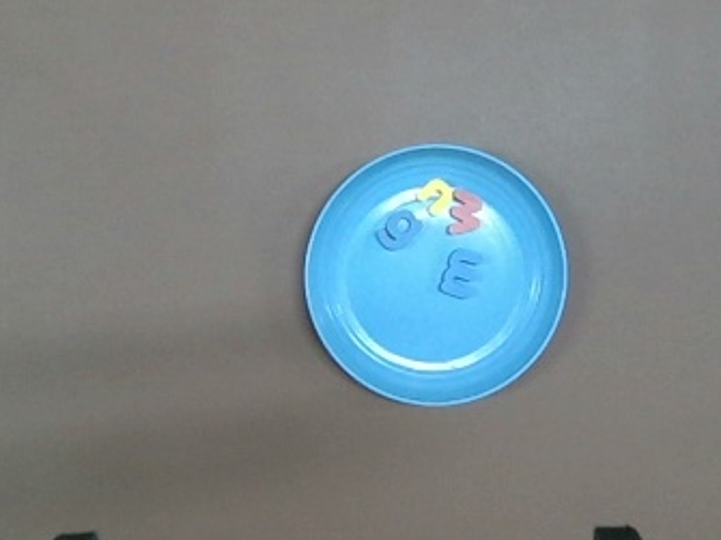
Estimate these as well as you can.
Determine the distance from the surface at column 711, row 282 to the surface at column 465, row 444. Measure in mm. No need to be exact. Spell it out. Two hundred thirty-two millimetres
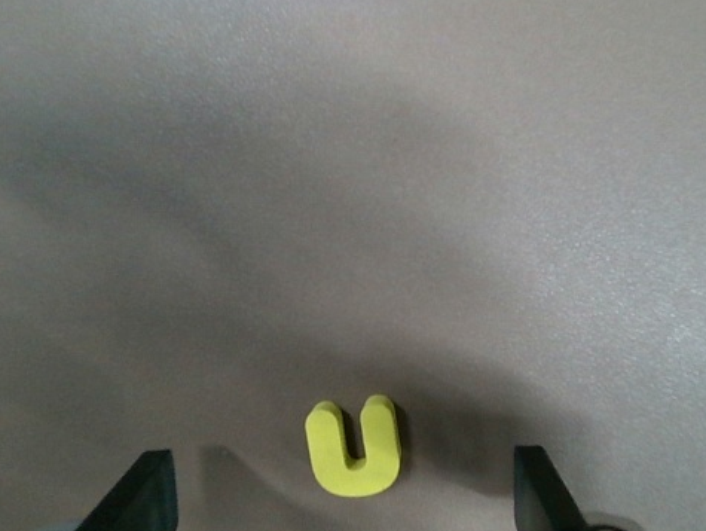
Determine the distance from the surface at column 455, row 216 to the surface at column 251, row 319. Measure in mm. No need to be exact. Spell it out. Sixty-two millimetres
